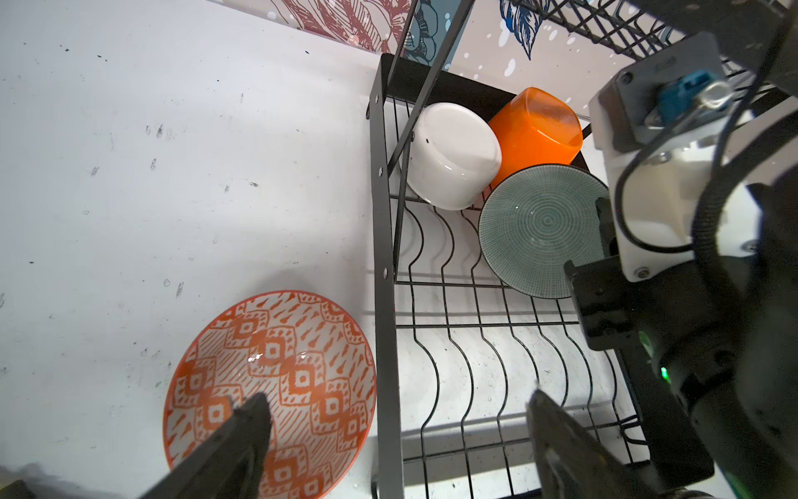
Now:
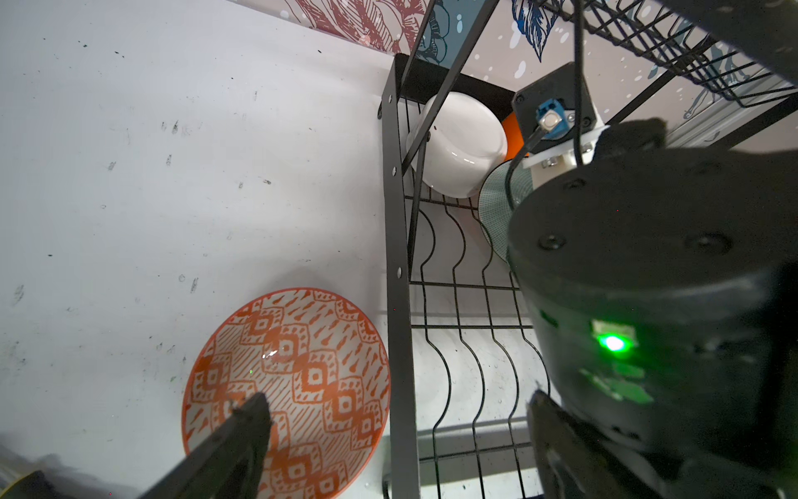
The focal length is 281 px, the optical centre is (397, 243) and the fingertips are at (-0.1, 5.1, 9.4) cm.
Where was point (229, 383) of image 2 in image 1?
[213, 387]
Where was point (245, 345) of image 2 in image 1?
[230, 349]
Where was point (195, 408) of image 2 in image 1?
[177, 414]
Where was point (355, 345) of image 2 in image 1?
[342, 346]
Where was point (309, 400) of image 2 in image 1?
[296, 403]
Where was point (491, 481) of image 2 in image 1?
[481, 479]
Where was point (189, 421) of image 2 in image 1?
[171, 427]
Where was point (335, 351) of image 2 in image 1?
[322, 353]
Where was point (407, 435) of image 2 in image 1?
[391, 435]
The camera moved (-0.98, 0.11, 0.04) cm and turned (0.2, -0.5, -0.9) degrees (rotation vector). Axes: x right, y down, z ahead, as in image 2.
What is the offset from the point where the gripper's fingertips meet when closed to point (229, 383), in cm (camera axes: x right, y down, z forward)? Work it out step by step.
Same point in image 1: (213, 387)
Lens distortion: small
With the camera's turn undone = (213, 387) rotated by (-0.2, 0.5, 0.9) degrees = (214, 385)
Parallax in x = 214 − 229 = -15 px
Pixels from centre = 214 − 397 = -183 px
Depth = (focal length × move right − pixels from centre × move ahead) / parallax = (281 × (-0.98) − (-183) × 0.04) / (-15) = (-275.38 − (-7.32)) / (-15) = -268.06 / (-15) = 17.9 cm
Right of the camera ≈ -10.8 cm
Down from the camera ≈ 8.3 cm
From the fingertips = (right, down, depth) − fingertips = (-10.8, 8.3, 17.9) − (-0.1, 5.1, 9.4) = (-10.7, 3.2, 8.5) cm
Would the fingertips close on that exact spot? no
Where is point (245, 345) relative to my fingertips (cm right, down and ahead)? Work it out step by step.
Same point in image 1: (230, 349)
Lens distortion: small
With the camera's turn undone = (230, 349) rotated by (-0.2, 0.5, 0.9) degrees = (231, 347)
Parallax in x = 231 − 245 = -14 px
Pixels from centre = 231 − 397 = -166 px
Depth = (focal length × move right − pixels from centre × move ahead) / parallax = (281 × (-0.98) − (-166) × 0.04) / (-14) = (-275.38 − (-6.64)) / (-14) = -268.74 / (-14) = 19.2 cm
Right of the camera ≈ -10.4 cm
Down from the camera ≈ 6.5 cm
From the fingertips = (right, down, depth) − fingertips = (-10.4, 6.5, 19.2) − (-0.1, 5.1, 9.4) = (-10.3, 1.4, 9.8) cm
Would the fingertips close on that exact spot? no
